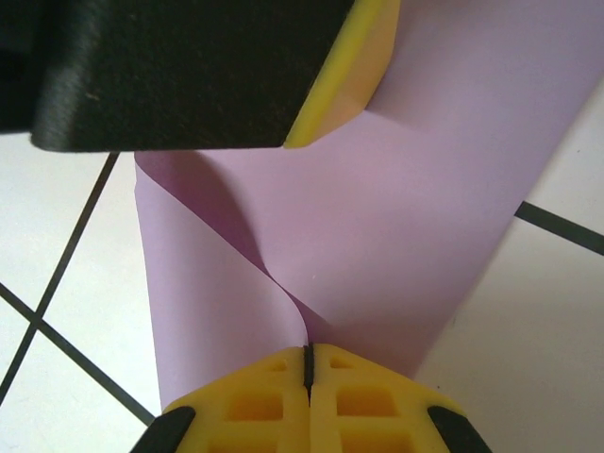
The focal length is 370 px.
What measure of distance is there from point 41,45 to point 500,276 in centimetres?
9.3

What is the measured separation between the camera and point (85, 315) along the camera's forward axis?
121 mm

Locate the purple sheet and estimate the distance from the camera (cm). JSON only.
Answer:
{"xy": [406, 217], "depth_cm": 9.2}

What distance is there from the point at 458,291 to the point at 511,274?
12mm

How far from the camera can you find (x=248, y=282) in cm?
10.3

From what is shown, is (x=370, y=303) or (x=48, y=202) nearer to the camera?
(x=370, y=303)

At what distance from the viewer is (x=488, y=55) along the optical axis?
3.49 inches

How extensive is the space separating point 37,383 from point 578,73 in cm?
18.0

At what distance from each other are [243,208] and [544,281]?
0.08m

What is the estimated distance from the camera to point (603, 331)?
0.255 feet

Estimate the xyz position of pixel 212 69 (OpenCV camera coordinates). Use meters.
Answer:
(-0.012, -0.022, 0.051)

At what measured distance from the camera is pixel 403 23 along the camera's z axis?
9.6 centimetres

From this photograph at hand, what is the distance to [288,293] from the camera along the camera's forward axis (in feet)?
0.33

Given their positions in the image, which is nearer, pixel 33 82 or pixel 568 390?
pixel 33 82

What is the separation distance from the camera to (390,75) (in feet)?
0.31

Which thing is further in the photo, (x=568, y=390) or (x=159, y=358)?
(x=159, y=358)

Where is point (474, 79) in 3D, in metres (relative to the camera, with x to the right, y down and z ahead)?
(0.042, -0.036, 0.089)

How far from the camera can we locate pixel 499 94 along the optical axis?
0.09 meters
